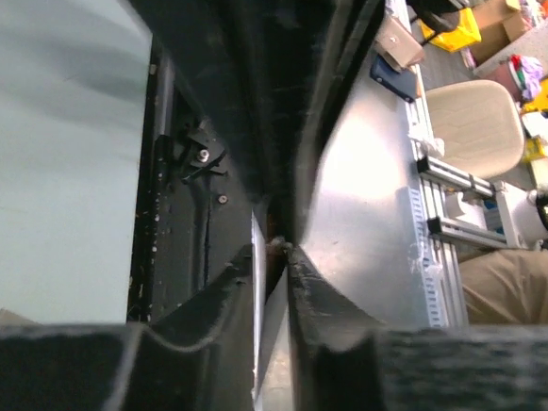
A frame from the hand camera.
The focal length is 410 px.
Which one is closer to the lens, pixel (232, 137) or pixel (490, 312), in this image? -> Pixel (232, 137).
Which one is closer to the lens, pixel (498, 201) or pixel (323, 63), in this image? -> Pixel (323, 63).
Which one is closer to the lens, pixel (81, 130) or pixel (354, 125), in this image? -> Pixel (81, 130).
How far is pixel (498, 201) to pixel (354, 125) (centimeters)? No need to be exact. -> 43 centimetres.
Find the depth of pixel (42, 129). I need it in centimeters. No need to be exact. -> 38 centimetres.
